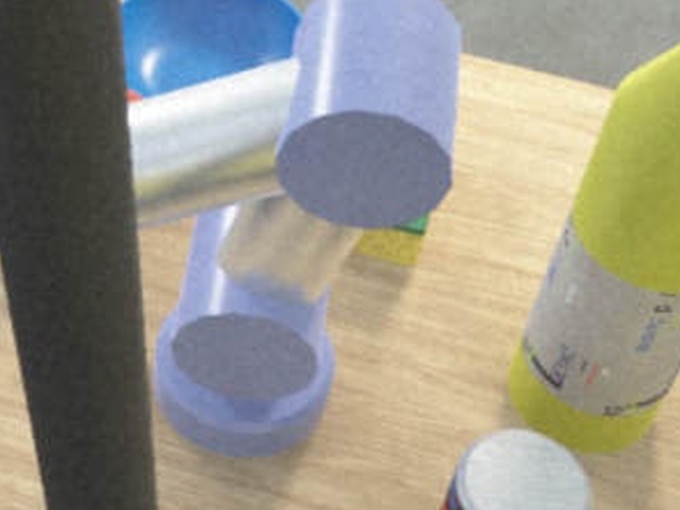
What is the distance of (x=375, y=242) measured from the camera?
3.224 ft

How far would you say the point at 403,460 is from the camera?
90.5 cm

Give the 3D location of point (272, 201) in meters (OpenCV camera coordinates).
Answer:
(-0.033, -0.027, 0.760)

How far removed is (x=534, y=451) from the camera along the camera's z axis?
0.776 meters

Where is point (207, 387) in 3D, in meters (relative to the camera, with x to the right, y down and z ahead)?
(-0.073, 0.073, 0.849)

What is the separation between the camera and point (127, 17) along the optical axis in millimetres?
1061

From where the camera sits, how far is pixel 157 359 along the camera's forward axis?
88.6 centimetres

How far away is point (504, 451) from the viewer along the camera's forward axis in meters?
0.773

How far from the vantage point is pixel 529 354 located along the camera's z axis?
0.906 metres

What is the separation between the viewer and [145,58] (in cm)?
106.9

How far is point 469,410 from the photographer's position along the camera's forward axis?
0.934 metres
